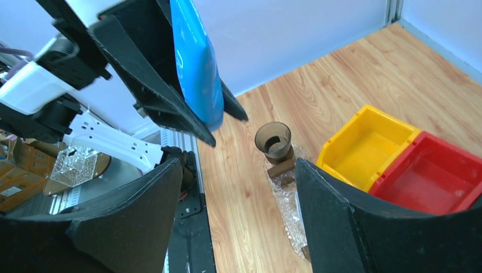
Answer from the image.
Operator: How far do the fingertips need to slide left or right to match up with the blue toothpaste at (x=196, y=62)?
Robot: left by 0.016 m
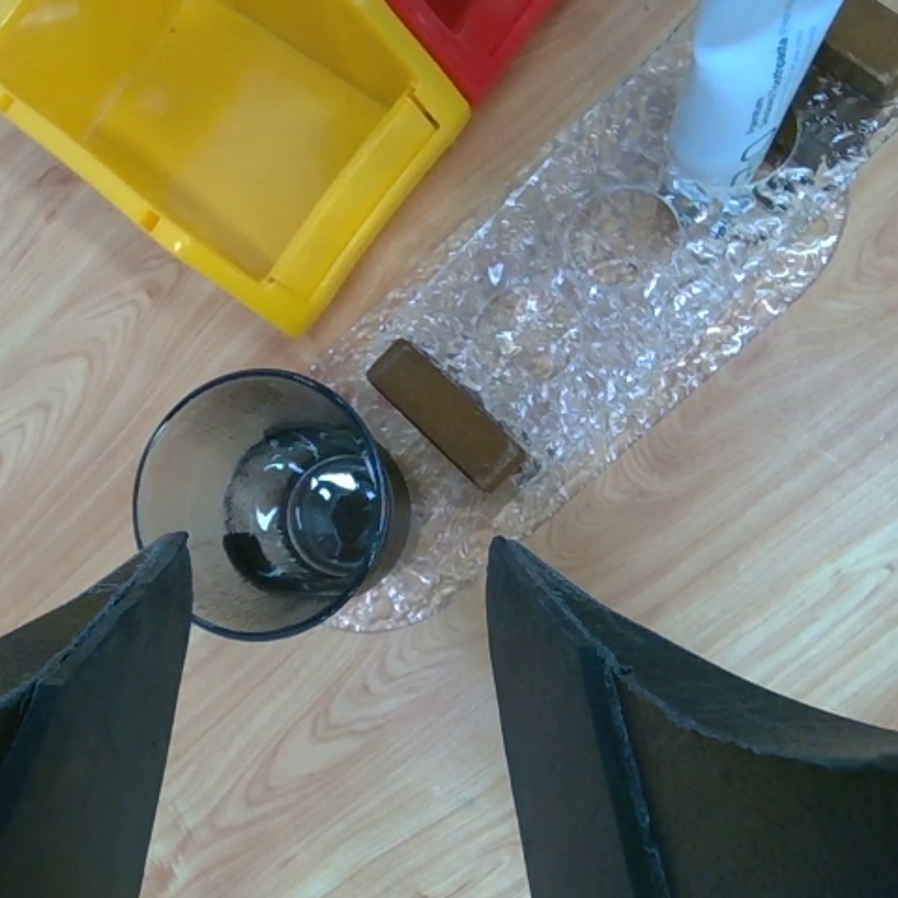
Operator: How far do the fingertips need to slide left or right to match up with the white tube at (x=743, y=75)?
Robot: right by 0.107 m
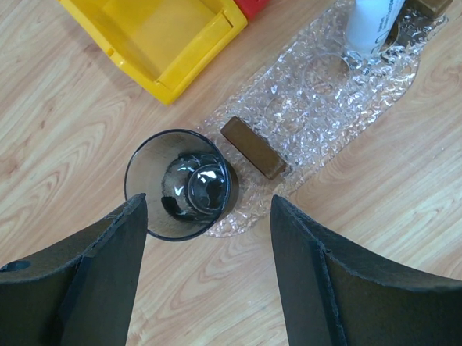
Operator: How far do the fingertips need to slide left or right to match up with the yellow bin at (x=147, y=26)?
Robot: left by 0.075 m
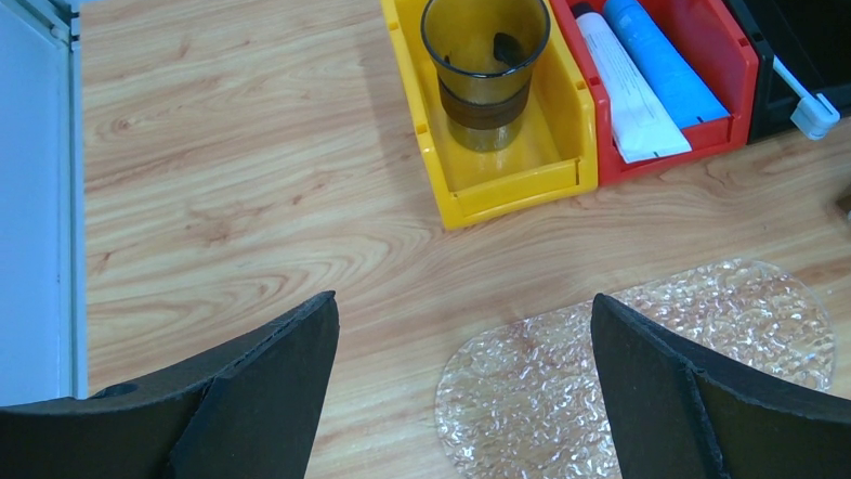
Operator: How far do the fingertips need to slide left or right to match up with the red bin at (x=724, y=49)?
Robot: right by 0.188 m
